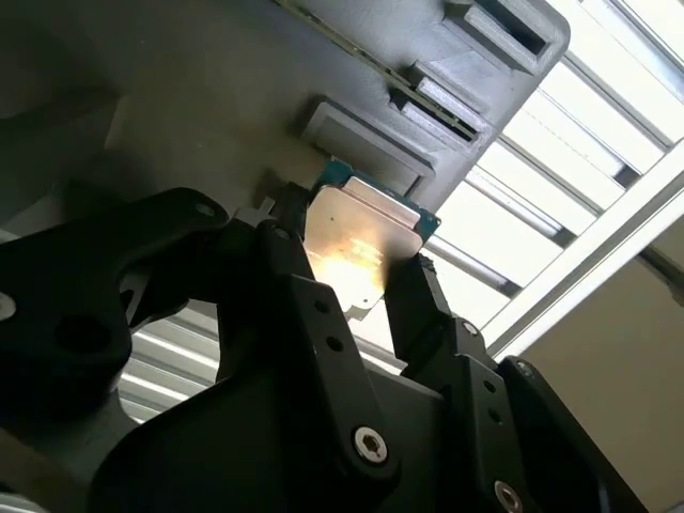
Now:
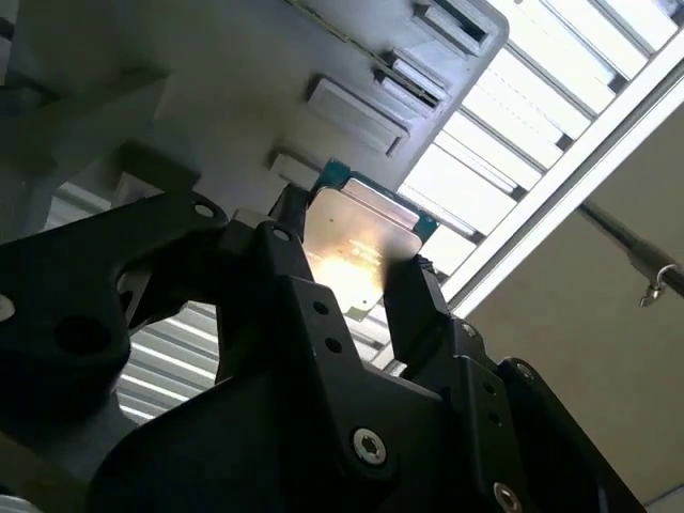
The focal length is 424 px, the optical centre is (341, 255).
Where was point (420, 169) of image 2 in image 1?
[445, 210]
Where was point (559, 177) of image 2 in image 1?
[618, 220]
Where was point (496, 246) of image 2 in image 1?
[534, 299]
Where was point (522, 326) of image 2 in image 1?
hidden
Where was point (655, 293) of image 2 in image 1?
out of view
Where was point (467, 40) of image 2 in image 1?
[520, 51]
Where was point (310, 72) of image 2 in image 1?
[306, 92]
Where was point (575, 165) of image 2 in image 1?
[639, 205]
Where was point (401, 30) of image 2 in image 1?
[426, 37]
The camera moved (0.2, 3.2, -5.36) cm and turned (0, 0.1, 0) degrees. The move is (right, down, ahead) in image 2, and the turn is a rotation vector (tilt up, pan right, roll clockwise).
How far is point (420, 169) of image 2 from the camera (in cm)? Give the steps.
Match in image 1: (445, 210)
Lens distortion: small
With the camera's turn undone = (445, 210) rotated by (0, -0.1, 0) degrees = (444, 210)
Parallax in y = 210 - 169 = 41 px
Pixels from centre = 210 - 255 = -45 px
Depth = (focal length * move down - pixels from centre * move ahead) / parallax = (424 * 3.2 - (-45) * (-5.36)) / 41 = (1356.8 - 241.2) / 41 = 1115.6 / 41 = 27.2 cm
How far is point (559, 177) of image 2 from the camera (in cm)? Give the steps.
Match in image 1: (618, 220)
Lens distortion: small
With the camera's turn undone = (618, 220) rotated by (0, -0.1, 0) degrees = (617, 220)
Parallax in x = 617 - 559 = 58 px
Pixels from centre = 617 - 341 = 276 px
Depth = (focal length * move right - pixels from centre * move ahead) / parallax = (424 * 0.2 - 276 * (-5.36)) / 58 = (84.8 - (-1479.36)) / 58 = 1564.16 / 58 = 27.0 cm
